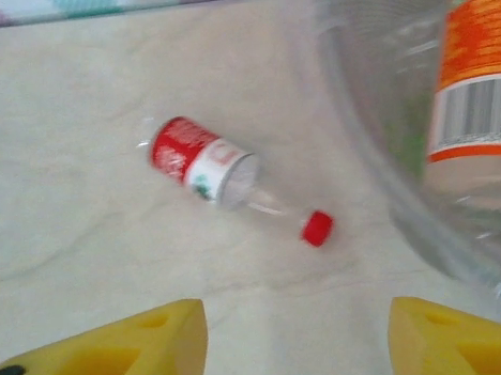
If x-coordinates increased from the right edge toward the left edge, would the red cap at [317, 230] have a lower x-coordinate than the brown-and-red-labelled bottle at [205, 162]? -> yes
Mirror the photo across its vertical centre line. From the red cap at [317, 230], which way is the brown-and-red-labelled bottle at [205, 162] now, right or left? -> right
